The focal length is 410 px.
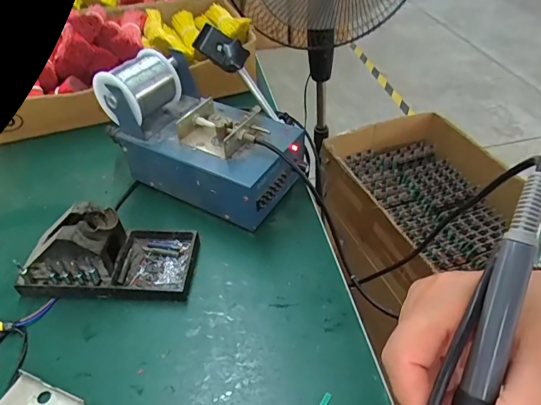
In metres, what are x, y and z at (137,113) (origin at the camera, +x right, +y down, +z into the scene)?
(-0.144, -0.096, 0.442)

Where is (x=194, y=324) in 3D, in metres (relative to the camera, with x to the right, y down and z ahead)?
(-0.069, 0.110, 0.371)

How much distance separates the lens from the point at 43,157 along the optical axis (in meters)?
0.56

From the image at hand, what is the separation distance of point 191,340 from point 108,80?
0.28 meters

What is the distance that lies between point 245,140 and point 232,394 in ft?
0.81

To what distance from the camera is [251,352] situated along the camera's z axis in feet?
1.14

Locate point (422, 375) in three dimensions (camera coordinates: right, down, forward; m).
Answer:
(0.064, 0.073, 0.172)

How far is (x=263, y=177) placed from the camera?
41.8 cm

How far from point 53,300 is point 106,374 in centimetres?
10.0

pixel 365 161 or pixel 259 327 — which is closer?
pixel 259 327

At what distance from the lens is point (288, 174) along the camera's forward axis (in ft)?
1.52

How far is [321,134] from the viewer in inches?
49.34

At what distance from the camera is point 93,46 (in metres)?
0.63

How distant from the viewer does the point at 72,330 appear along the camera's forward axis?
36.9 centimetres

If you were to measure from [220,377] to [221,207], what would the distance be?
0.18 metres

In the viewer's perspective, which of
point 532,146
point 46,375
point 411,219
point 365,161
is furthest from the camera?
point 532,146

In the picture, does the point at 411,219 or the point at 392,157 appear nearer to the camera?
the point at 411,219

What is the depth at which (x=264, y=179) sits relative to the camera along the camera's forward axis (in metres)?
0.42

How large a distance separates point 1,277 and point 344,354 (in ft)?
1.15

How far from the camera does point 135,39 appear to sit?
65.9cm

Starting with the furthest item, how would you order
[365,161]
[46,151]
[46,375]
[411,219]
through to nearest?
[365,161] → [411,219] → [46,151] → [46,375]

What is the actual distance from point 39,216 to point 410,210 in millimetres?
623
